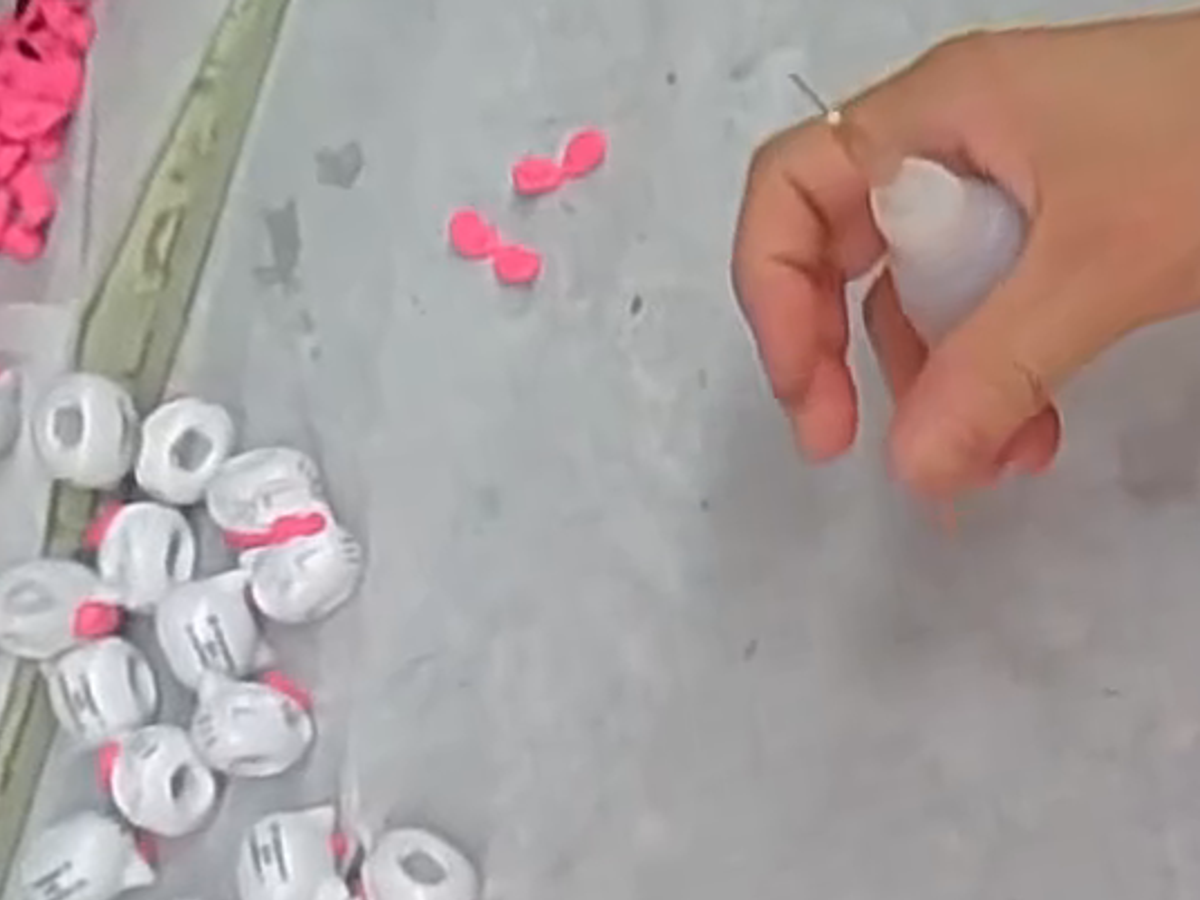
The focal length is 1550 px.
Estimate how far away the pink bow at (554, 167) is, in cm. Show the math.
Edges: (512, 189), (607, 139)
Physical size ~ 2.7 cm
Size in pixels = sqrt((607 - 512)**2 + (189 - 139)**2) = 107 px
Distance = focal length * physical size / size in pixels = 1550 * 2.7 / 107 = 39.1 cm
